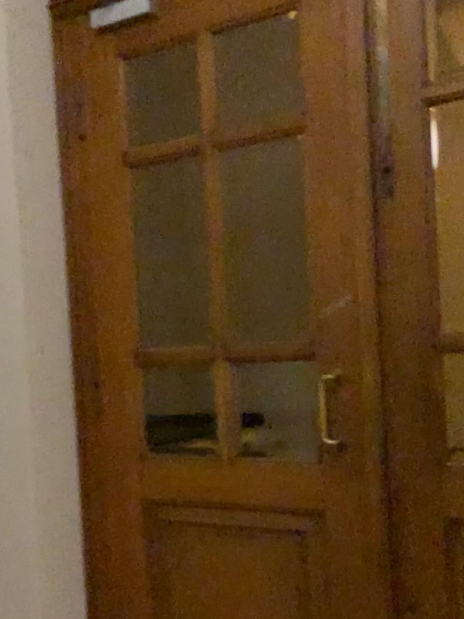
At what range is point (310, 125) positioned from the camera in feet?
8.96

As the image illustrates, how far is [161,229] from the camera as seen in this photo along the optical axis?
3.12 meters

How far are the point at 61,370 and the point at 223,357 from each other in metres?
0.71

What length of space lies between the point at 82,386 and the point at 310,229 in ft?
3.58

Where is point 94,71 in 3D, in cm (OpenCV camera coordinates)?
(-51, -87, 331)

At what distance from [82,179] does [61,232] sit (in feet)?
0.70

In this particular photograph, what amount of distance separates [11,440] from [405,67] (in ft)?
5.87

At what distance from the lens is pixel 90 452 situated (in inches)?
127

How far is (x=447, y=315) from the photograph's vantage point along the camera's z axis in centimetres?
255

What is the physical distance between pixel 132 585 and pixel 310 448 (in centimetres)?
90

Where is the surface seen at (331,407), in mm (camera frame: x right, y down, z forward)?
(305, 301, 2732)

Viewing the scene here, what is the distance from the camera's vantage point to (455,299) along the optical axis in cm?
255

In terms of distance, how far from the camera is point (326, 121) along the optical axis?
8.96ft

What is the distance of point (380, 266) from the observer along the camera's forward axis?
2637mm

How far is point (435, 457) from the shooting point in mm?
2549

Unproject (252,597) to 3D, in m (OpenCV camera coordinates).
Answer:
(0.07, 0.94, 2.86)

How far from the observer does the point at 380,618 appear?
2.60 metres
